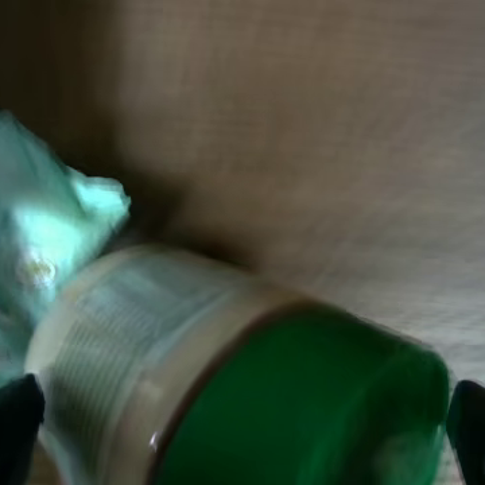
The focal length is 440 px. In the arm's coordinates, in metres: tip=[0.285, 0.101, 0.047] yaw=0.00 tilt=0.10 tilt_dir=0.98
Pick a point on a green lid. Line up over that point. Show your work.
Green lid: at (317, 411)
Going straight down, the gripper lands at: (236, 286)
Offset right in the image ≈ 0.011 m
Offset up in the image ≈ 0.015 m (measured in the arm's xy plane; from this camera angle, the point appears below the landing spot)
Image right, in the arm's axes = (cos(yaw), sin(yaw)) = (cos(0.00), sin(0.00)) = (1.000, 0.000)
Image up, in the arm's axes = (-sin(yaw), cos(yaw)) = (0.000, 1.000)
Move = offset right × image right + offset up × image up = 0.011 × (1.000, 0.000) + 0.015 × (0.000, 1.000) = (0.011, 0.015) m
Target = tip + move = (0.285, 0.101) + (0.011, 0.015) = (0.296, 0.116) m
Length of the move = √(0.011² + 0.015²) = 0.019 m
Lined up before the move (within 0.02 m)? 0.019 < 0.02, so yes
